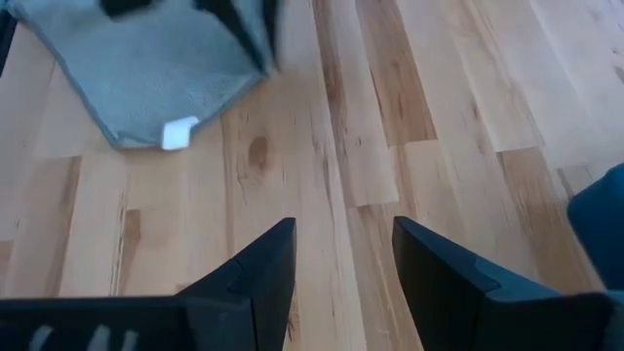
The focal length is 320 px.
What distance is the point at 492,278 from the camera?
64mm

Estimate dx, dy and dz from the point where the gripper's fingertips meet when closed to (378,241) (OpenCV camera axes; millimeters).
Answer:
(37, 31, 133)

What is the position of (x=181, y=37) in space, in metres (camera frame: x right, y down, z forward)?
(-0.137, -0.143, 0.321)

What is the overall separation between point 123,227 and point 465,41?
1.164 feet

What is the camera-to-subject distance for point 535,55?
30.3 cm

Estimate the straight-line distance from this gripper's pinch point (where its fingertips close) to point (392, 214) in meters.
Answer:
0.149

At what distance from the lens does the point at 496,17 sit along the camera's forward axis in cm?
32.2

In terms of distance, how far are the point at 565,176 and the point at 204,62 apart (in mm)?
338

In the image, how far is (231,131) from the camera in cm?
28.1

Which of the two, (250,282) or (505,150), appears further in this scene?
(505,150)

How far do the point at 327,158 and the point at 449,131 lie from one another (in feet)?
0.362

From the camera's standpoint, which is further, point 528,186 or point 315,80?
point 315,80

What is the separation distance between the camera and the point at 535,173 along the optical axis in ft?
0.849

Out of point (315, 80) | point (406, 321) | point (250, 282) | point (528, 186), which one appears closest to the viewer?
point (250, 282)

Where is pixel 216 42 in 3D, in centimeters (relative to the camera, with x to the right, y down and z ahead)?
(-10.0, -13.6, 31.7)

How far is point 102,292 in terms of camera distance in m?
0.233

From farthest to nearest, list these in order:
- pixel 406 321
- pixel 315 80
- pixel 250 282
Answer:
1. pixel 315 80
2. pixel 406 321
3. pixel 250 282

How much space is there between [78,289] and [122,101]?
0.544ft

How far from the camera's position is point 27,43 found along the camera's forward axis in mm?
326

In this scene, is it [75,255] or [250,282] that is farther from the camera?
[75,255]

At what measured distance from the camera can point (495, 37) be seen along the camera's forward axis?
0.312m

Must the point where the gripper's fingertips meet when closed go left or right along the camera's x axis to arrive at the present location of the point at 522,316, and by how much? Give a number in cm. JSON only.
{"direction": "right", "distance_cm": 2.1}

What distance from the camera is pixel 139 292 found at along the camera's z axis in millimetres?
232

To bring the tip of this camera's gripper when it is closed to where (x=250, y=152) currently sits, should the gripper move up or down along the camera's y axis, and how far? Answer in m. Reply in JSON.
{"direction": "up", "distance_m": 0.039}

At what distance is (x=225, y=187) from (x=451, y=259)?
0.710 feet

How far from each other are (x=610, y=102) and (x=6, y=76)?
57.3 centimetres

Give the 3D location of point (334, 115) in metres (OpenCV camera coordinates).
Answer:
(0.017, -0.055, 0.284)
